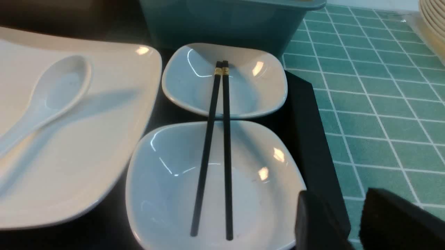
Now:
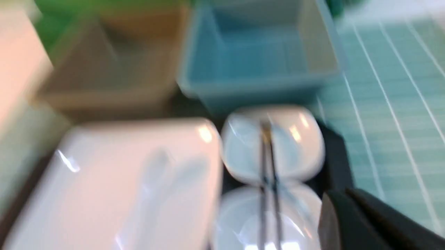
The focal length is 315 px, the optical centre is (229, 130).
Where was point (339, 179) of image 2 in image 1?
[305, 121]
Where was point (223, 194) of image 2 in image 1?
[155, 125]
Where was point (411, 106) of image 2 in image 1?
[380, 79]
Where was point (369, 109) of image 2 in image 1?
[336, 75]
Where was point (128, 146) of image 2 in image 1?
[37, 57]
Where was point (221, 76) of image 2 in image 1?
hidden
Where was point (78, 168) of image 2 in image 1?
out of view
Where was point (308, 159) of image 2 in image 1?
[270, 101]
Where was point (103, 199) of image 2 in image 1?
out of view
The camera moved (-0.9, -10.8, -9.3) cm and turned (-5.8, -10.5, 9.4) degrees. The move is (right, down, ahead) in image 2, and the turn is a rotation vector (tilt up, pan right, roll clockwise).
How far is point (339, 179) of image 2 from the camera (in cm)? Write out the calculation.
Match in image 1: (305, 121)
Lens distortion: small
Corrected for the turn = (305, 121) rotated by (5.8, 10.5, -9.4) degrees = (365, 69)
Parallax in y = 69 - 179 = -110 px
Pixels from centre = 69 - 130 = -61 px
Depth = (focal length * move down - pixels from centre * move ahead) / parallax = (315 * (-10.8) - (-61) * (-9.3)) / (-110) = (-3402 - 567.3) / (-110) = -3969.3 / (-110) = 36.1 cm
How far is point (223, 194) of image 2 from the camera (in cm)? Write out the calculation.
Match in image 1: (155, 125)
Lens distortion: small
Corrected for the turn = (155, 125) rotated by (5.8, 10.5, -9.4) degrees = (211, 101)
Parallax in y = 101 - 194 = -93 px
Pixels from centre = 101 - 130 = -29 px
Depth = (focal length * move down - pixels from centre * move ahead) / parallax = (315 * (-10.8) - (-29) * (-9.3)) / (-93) = (-3402 - 269.7) / (-93) = -3671.7 / (-93) = 39.5 cm
